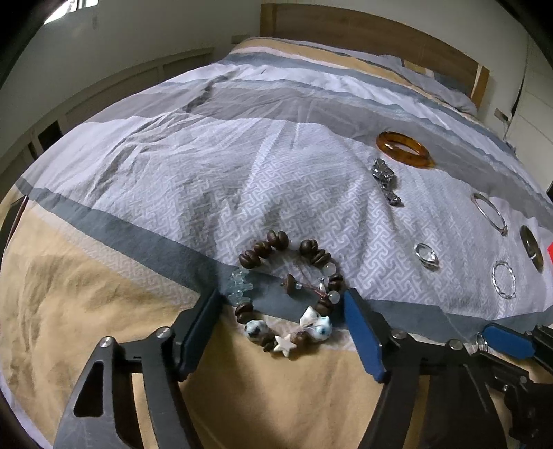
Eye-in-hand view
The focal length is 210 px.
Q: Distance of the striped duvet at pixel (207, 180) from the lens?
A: The camera is 14.8 cm from the striped duvet at pixel (207, 180).
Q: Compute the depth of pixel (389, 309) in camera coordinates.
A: Around 9.7 cm.
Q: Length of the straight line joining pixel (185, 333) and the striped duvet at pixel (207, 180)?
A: My estimate is 11.2 cm.
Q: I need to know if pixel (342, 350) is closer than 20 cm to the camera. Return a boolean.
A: true
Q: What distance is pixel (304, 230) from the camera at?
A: Maybe 12.7 cm.
